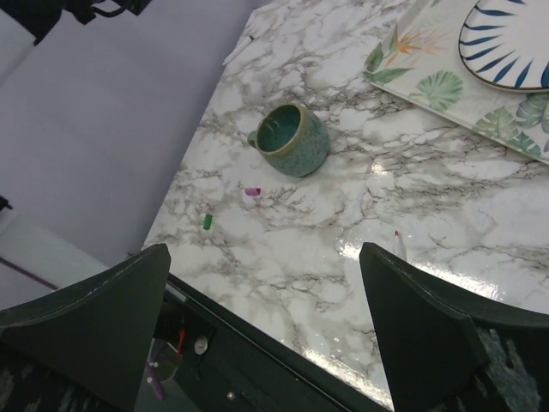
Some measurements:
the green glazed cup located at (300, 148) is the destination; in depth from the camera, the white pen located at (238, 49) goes closer
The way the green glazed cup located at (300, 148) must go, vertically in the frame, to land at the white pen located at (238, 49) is up.
